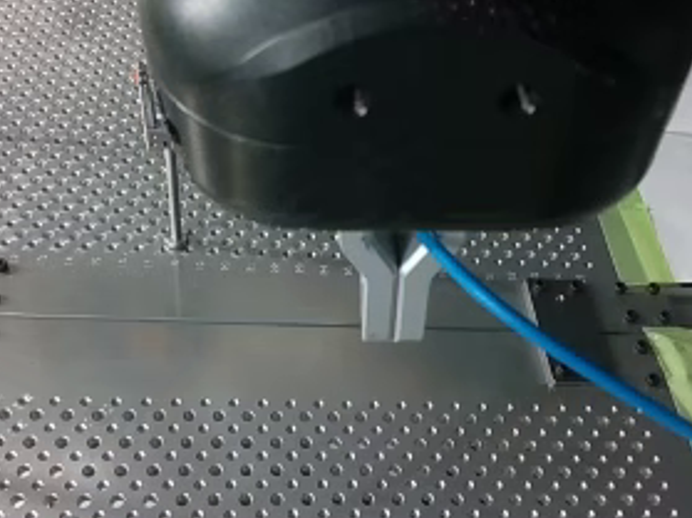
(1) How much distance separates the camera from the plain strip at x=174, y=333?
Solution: approximately 560 mm
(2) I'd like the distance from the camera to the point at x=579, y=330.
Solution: approximately 606 mm
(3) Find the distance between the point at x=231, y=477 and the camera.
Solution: approximately 491 mm
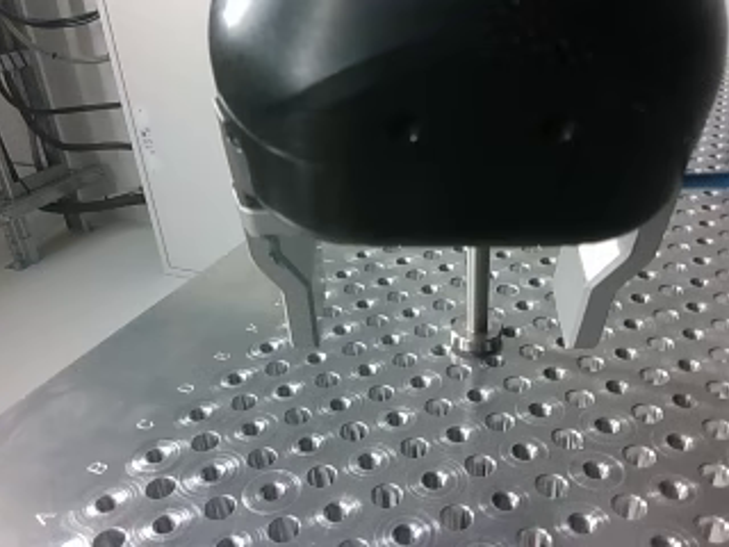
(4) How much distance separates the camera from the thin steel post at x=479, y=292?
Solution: approximately 238 mm
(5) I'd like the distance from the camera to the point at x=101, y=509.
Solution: approximately 190 mm
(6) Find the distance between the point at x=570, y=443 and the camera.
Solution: approximately 203 mm
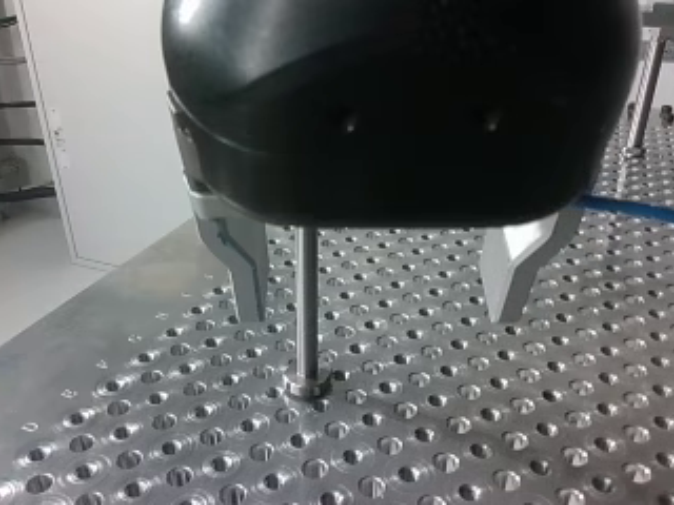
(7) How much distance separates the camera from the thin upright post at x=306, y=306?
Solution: approximately 235 mm
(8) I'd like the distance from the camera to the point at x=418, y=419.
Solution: approximately 238 mm
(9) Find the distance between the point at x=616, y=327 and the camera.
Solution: approximately 297 mm
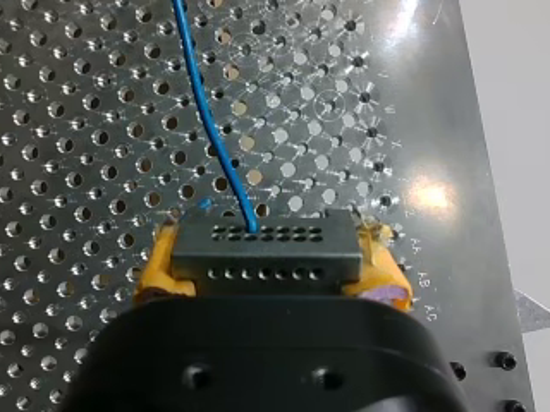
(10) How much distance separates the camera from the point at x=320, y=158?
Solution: approximately 308 mm
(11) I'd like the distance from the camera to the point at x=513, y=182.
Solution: approximately 323 mm
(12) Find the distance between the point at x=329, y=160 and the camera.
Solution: approximately 308 mm
